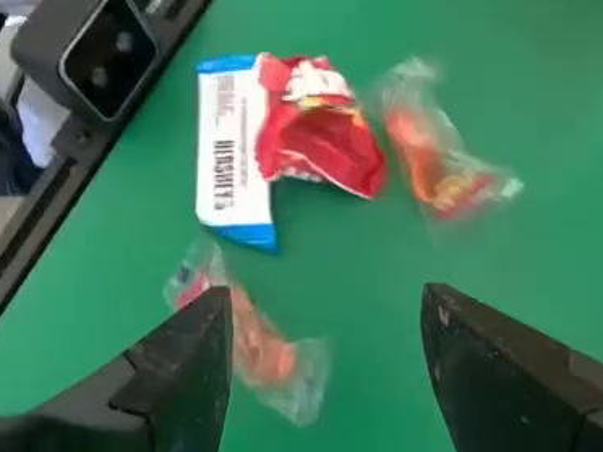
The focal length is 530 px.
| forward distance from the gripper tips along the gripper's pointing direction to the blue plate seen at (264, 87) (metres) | Not in this picture. |
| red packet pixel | (318, 148) |
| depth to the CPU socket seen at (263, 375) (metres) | Not in the image. |
